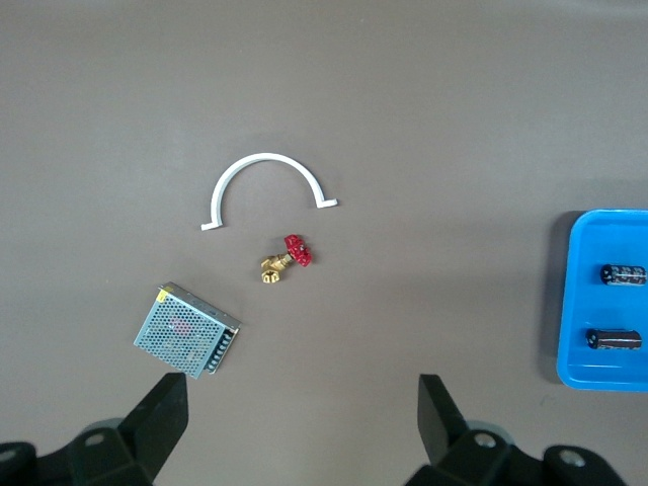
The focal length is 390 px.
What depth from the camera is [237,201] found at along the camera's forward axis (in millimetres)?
585

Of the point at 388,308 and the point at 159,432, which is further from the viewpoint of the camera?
the point at 388,308

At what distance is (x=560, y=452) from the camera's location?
0.323 feet

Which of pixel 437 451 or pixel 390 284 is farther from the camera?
pixel 390 284

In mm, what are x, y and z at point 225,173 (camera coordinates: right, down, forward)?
(-146, -106, 563)

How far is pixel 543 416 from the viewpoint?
610mm

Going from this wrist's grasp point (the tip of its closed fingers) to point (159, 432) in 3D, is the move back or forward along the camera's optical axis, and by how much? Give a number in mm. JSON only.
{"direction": "back", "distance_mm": 37}

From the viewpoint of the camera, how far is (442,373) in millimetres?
607

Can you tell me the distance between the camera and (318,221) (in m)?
0.58

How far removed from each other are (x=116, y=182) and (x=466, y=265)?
1.769 ft

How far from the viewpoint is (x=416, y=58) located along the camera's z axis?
549 mm

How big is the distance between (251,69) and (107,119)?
0.23 meters

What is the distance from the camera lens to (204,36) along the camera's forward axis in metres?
0.56

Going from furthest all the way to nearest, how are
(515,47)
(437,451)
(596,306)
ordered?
(596,306), (515,47), (437,451)

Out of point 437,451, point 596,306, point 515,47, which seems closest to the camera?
point 437,451

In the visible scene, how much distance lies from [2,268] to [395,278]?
24.21 inches

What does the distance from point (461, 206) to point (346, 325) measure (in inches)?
9.72

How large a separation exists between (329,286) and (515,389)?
332 millimetres

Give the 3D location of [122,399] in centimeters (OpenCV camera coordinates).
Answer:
(-33.5, 24.8, 63.5)

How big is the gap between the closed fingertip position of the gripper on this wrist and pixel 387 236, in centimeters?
43.7

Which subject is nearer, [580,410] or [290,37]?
[290,37]

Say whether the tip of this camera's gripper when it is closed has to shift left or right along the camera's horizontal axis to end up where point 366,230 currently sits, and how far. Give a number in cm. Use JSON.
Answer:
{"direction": "right", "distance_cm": 6.8}

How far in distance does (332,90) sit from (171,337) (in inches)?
17.04

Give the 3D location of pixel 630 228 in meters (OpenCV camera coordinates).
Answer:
(0.441, -0.028, 0.566)

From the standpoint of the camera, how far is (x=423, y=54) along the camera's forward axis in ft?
1.80

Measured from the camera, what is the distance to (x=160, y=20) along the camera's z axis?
556 mm

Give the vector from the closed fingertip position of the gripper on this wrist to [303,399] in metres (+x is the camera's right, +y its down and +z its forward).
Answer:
(-0.028, 0.179, 0.458)
